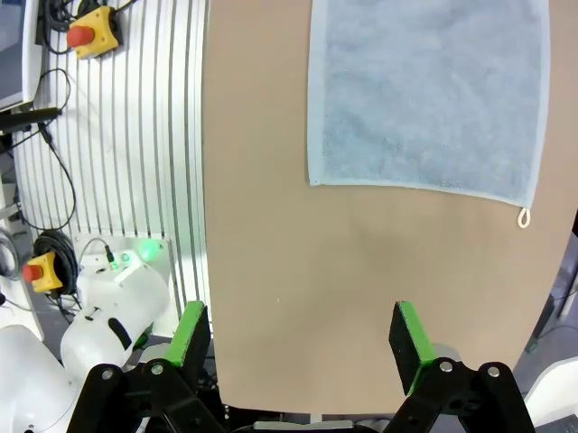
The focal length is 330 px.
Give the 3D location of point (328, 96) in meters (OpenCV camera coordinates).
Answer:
(0.046, -0.152, 0.370)

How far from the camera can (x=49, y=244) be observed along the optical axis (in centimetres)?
60.8

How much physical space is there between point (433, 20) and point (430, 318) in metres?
0.434

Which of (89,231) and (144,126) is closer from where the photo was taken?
(144,126)

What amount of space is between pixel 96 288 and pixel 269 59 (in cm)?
49.8

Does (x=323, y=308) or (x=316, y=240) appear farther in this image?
(x=323, y=308)

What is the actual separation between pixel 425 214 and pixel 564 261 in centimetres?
168.0

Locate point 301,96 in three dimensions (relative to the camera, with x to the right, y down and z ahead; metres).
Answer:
(0.013, -0.151, 0.372)

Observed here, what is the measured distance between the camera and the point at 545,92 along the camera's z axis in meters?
0.340

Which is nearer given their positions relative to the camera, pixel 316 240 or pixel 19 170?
pixel 316 240

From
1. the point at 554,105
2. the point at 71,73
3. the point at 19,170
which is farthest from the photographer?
the point at 19,170

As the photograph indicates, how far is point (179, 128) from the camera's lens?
0.527 metres

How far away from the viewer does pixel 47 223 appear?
2.009 feet

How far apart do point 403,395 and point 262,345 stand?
0.295 meters

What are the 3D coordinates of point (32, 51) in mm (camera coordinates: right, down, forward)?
(-505, -336, 430)

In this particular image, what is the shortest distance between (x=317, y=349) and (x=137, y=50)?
1.970 feet

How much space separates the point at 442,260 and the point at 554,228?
22.0cm

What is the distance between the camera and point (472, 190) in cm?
39.9

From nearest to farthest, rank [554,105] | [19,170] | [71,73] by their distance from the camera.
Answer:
[554,105] → [71,73] → [19,170]

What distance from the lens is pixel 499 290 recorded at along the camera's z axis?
17.85 inches

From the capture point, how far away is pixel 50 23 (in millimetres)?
430

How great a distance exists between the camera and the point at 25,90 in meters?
0.447

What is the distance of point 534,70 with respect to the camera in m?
0.331
